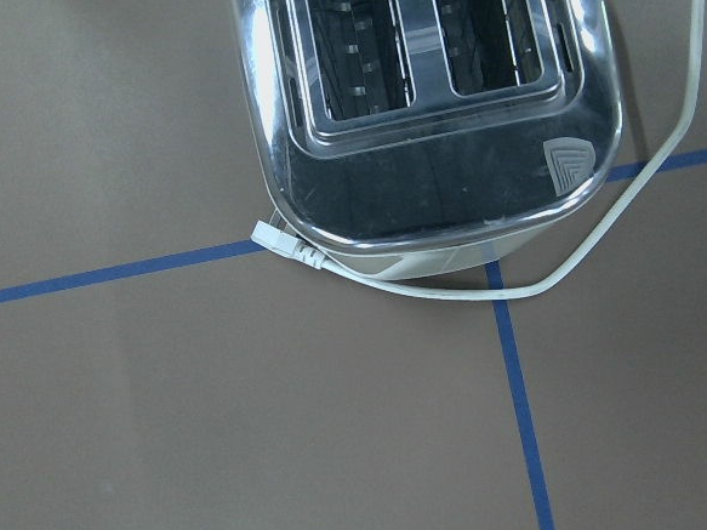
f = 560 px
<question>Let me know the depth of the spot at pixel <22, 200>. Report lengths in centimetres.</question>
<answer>43.5 cm.</answer>
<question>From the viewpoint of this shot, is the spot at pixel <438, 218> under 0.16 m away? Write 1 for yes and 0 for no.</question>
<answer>0</answer>
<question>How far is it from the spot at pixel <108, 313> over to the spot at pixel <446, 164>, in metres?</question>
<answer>0.304 m.</answer>
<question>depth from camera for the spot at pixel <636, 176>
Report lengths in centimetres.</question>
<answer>39.2 cm.</answer>
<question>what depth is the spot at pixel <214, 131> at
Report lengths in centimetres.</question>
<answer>42.6 cm.</answer>
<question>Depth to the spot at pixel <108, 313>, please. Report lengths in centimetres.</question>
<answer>42.0 cm.</answer>
